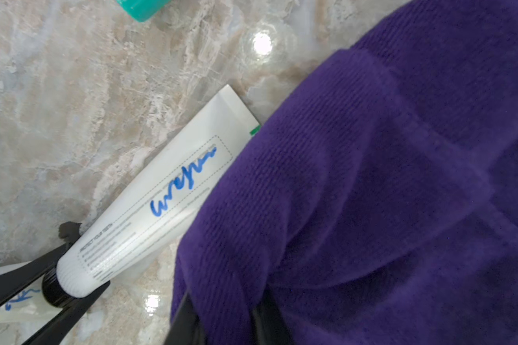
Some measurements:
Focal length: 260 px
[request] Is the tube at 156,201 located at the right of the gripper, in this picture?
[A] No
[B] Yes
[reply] [A] No
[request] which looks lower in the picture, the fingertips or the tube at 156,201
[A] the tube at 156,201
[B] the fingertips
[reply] [B] the fingertips
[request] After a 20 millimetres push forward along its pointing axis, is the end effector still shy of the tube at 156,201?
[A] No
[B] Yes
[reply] [B] Yes
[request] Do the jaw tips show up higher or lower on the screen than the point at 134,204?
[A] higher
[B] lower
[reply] [B] lower
